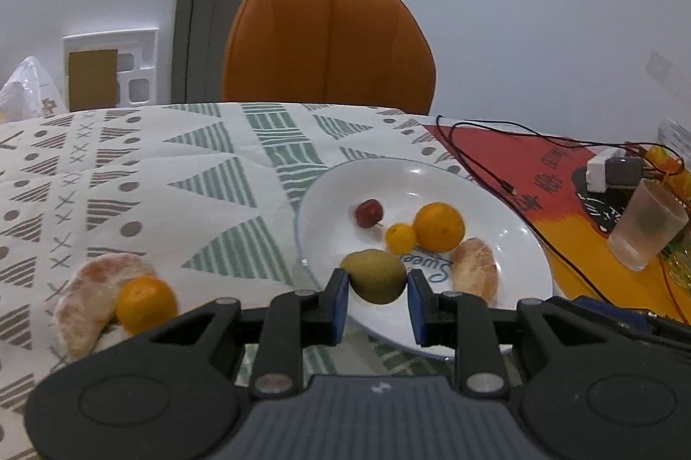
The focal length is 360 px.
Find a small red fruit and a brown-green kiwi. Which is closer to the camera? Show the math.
Small red fruit: at (367, 213), depth ~ 29.2 cm
Brown-green kiwi: at (377, 276), depth ~ 13.7 cm
Compare the depths: 13.7 < 29.2
Closer to the camera: brown-green kiwi
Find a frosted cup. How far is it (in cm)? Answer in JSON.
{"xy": [645, 228], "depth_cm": 35.4}
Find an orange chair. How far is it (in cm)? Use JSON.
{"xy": [330, 48], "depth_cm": 71.0}
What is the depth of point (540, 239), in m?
0.38
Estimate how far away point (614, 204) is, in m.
0.52
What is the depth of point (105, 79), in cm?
114.7
